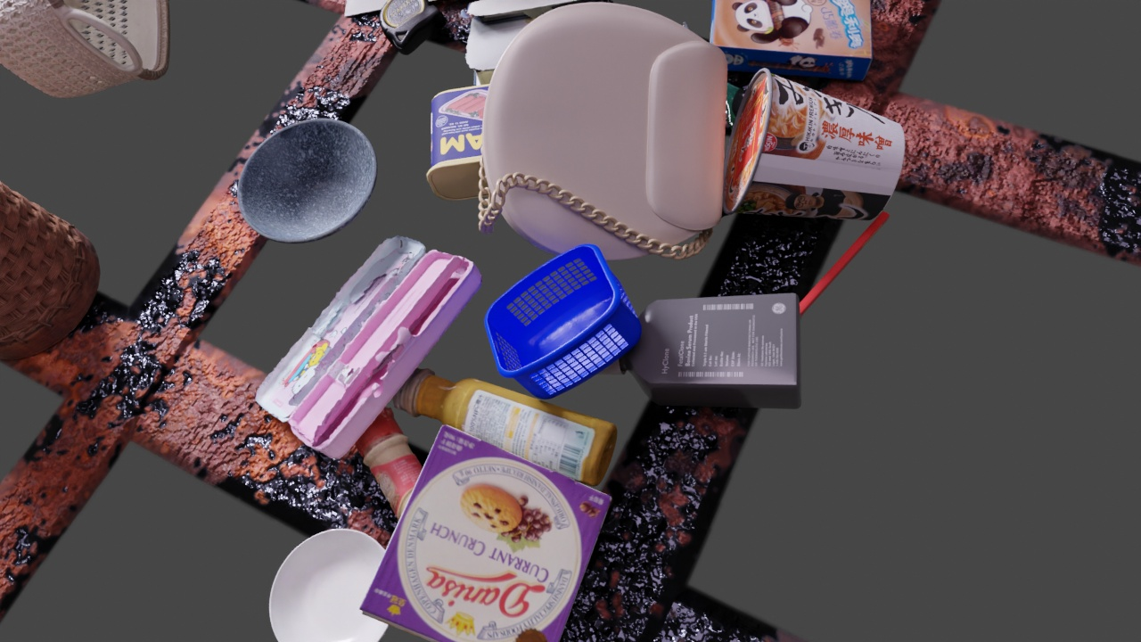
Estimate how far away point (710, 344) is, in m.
0.648
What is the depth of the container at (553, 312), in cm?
66.0
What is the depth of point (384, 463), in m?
0.653
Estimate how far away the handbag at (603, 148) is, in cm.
69.5
